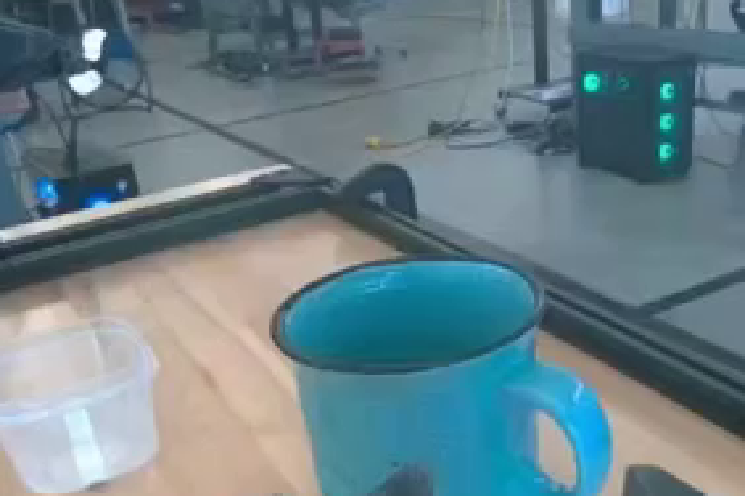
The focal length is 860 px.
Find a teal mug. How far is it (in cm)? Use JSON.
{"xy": [408, 404], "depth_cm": 32.2}
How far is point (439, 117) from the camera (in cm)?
433.8
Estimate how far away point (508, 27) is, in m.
5.031
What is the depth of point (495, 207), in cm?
346.3
